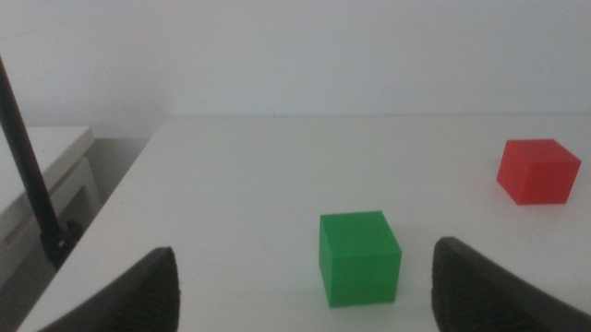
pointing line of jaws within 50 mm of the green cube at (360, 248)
no
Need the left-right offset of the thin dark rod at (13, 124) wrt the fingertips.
With respect to the gripper tips, the lateral displacement of the thin dark rod at (13, 124) is 264 mm left.
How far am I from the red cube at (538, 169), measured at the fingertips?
The Euclidean distance from the gripper fingertips to the red cube at (538, 169) is 367 mm.
